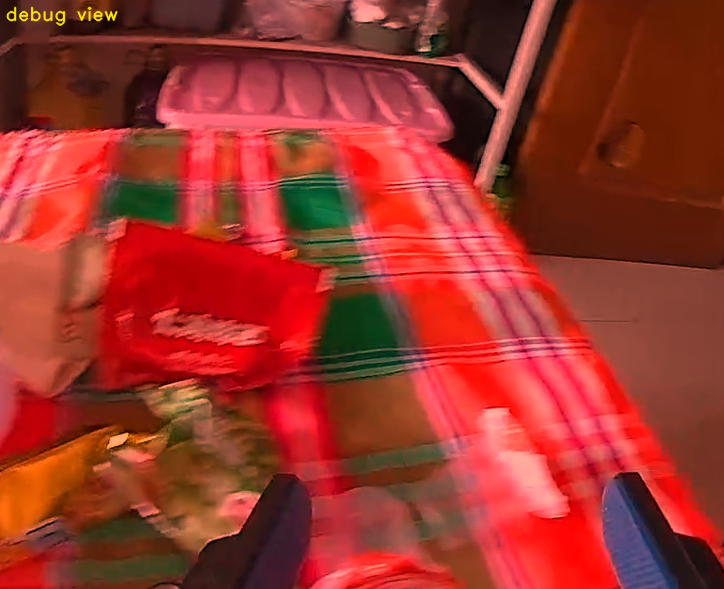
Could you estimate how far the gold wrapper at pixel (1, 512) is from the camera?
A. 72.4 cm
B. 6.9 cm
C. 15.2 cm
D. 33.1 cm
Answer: C
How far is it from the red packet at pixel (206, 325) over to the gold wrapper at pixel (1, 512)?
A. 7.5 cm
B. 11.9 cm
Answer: B
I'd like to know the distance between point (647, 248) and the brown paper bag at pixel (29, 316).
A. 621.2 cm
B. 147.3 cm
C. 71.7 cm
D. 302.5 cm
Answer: B
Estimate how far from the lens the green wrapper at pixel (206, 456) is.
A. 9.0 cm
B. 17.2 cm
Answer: B
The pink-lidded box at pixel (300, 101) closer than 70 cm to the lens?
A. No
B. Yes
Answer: A
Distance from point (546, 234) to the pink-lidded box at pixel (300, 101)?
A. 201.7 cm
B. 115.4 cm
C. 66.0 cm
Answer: C
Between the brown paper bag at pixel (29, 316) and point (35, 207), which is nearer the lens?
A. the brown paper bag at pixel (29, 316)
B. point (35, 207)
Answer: A
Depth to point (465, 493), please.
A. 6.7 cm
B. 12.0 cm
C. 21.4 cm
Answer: C
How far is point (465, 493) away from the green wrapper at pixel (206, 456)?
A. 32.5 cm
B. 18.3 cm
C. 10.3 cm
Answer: C
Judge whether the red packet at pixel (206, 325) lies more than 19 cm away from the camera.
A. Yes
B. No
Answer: A
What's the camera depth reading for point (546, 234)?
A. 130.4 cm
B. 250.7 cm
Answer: A
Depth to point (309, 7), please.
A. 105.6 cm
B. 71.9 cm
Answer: A
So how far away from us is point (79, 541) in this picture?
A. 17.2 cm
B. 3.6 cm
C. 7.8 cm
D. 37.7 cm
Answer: A
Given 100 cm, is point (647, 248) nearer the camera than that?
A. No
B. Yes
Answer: A
